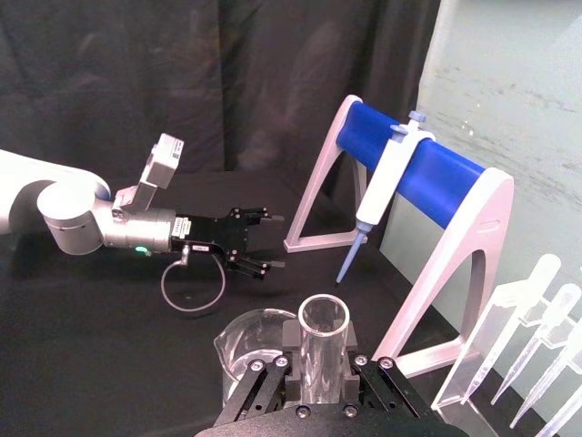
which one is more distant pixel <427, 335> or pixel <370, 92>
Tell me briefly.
Of the pair pixel <427, 335> and pixel <370, 92>, the one farther out is pixel <370, 92>.
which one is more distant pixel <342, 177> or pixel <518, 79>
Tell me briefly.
Of the pair pixel <342, 177> and pixel <518, 79>, the one farther out is pixel <342, 177>.
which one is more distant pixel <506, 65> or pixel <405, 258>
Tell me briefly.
Of the pair pixel <506, 65> and pixel <405, 258>, the one farther out is pixel <405, 258>.
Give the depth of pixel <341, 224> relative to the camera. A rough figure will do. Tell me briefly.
In this image, the depth of pixel <341, 224> is roughly 0.75 meters.
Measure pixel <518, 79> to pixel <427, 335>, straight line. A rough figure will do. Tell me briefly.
The estimated distance from pixel <427, 335> to pixel <518, 79> is 0.53 meters.
